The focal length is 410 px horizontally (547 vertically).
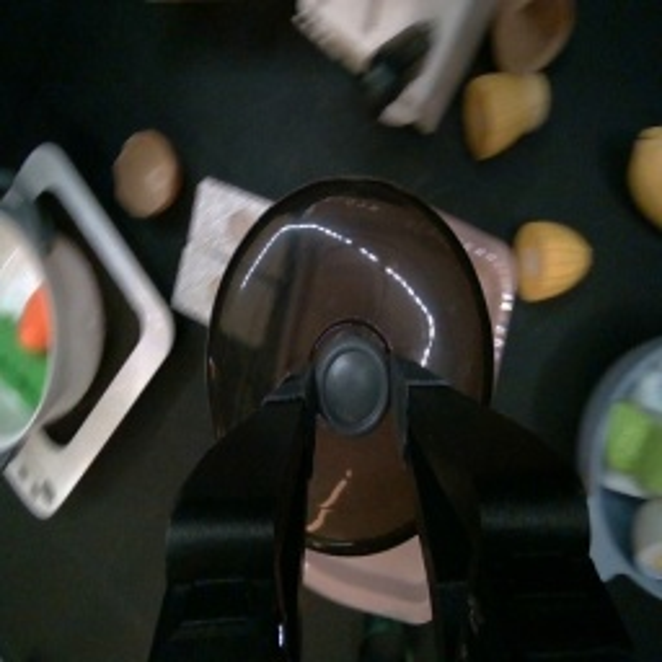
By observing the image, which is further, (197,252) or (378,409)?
(197,252)

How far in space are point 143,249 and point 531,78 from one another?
0.946 feet

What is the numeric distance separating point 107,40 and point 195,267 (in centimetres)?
15.4

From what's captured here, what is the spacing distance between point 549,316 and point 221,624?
10.39 inches

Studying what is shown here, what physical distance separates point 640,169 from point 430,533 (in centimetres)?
23.9

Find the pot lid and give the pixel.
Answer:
(350, 324)

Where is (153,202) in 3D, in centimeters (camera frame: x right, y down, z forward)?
(-13.1, -6.9, 29.6)

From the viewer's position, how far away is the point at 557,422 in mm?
271

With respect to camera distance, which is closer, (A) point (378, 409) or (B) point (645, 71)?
(A) point (378, 409)

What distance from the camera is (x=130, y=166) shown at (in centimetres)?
29.7

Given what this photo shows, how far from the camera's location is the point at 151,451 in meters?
0.319

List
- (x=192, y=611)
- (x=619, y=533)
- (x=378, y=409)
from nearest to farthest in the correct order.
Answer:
(x=192, y=611)
(x=378, y=409)
(x=619, y=533)

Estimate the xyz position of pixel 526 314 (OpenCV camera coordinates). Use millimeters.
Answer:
(130, -7, 272)

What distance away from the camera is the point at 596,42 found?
0.260 meters

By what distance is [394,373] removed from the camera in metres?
0.128

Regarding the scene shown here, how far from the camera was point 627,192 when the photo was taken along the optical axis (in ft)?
0.851

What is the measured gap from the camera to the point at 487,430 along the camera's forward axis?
0.090m

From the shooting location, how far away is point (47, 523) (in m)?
0.338
